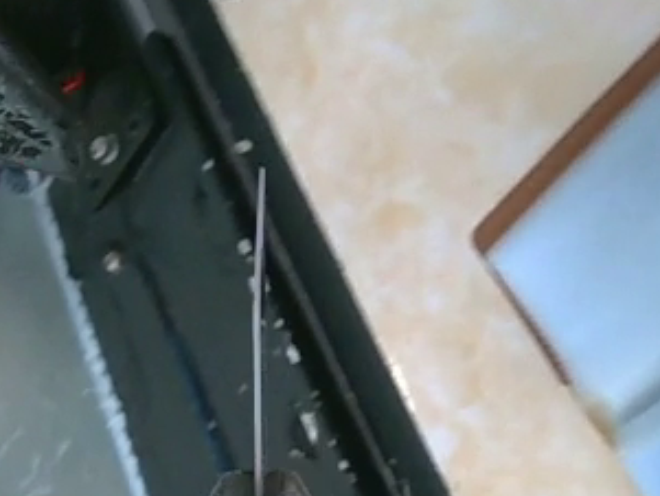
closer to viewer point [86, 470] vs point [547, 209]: point [547, 209]
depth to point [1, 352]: 539 millimeters
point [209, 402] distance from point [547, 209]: 187 millimeters
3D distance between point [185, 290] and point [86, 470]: 118 millimeters
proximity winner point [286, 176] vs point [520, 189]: point [520, 189]
